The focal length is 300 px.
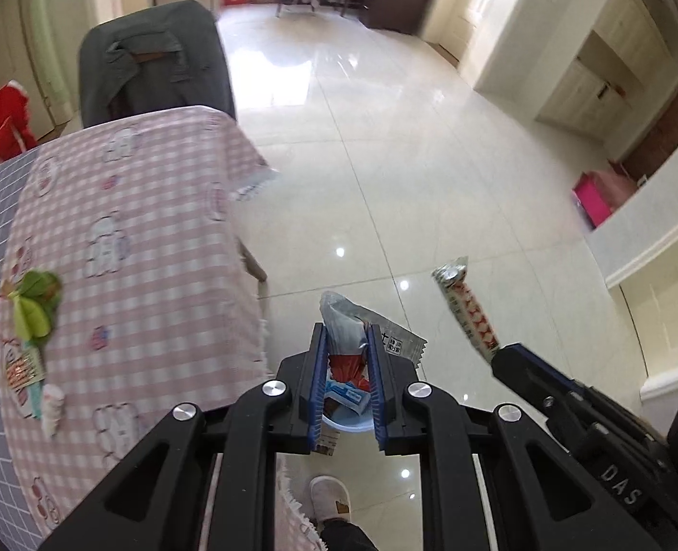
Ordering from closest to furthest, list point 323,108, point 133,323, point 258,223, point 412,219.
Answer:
point 133,323
point 258,223
point 412,219
point 323,108

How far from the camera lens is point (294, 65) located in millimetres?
1786

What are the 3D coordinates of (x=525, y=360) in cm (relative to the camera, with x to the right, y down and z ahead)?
(8.9, 4.2, 11.8)

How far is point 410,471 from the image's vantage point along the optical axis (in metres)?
0.809

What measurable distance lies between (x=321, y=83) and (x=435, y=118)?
2.679ft

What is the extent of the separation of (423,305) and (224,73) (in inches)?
43.19

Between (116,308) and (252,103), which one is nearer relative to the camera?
(116,308)

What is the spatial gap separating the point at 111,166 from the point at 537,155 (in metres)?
2.572

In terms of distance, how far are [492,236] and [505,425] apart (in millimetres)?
1465

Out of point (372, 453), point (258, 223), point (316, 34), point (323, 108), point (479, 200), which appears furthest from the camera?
point (316, 34)

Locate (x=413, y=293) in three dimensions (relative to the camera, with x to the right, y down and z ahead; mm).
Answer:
(285, 69, 1107)

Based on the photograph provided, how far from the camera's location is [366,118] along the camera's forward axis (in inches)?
62.01

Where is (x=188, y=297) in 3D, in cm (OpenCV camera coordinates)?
(-13.6, 2.2, 24.4)

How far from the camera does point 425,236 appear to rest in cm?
123.8

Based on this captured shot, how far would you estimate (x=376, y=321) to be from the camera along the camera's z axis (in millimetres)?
138

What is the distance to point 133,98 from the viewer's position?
71.5cm

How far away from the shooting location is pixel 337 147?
1.405 meters

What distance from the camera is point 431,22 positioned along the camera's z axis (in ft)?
7.840

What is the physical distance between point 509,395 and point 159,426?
1.249m

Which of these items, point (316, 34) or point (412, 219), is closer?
point (412, 219)

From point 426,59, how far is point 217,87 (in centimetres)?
253.1

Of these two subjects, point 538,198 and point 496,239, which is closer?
point 496,239

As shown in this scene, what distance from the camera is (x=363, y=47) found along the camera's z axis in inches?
85.61
